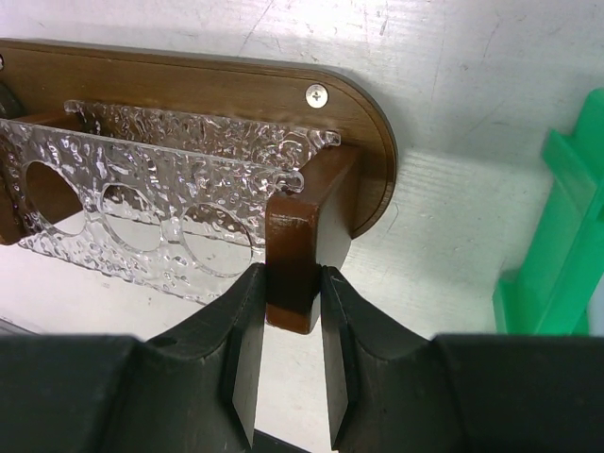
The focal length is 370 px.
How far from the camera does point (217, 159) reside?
0.458 feet

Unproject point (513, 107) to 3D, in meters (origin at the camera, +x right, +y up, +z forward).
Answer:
(0.104, 0.057, 0.178)

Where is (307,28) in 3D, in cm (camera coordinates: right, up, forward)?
(0.4, 10.3, 19.3)

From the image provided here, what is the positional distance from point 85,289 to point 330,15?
0.356 metres

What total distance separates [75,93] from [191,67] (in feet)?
0.300

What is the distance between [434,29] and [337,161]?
0.268ft

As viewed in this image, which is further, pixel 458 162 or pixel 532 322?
pixel 458 162

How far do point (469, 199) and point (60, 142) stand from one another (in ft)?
0.677

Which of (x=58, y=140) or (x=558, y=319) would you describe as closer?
(x=558, y=319)

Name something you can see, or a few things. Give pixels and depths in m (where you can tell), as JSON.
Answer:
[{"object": "clear textured rack", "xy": [189, 142]}, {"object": "tray", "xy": [208, 80], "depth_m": 0.196}, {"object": "brown end post", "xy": [293, 236], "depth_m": 0.125}]

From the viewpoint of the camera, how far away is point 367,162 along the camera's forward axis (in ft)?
0.617

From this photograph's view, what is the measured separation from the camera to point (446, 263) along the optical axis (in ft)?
0.754

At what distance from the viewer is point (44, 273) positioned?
0.398 metres

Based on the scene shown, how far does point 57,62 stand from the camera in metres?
0.225

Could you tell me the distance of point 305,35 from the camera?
0.195 metres

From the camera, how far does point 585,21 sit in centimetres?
15.5

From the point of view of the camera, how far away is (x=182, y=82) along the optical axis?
0.202m

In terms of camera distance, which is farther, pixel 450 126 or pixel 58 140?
pixel 450 126
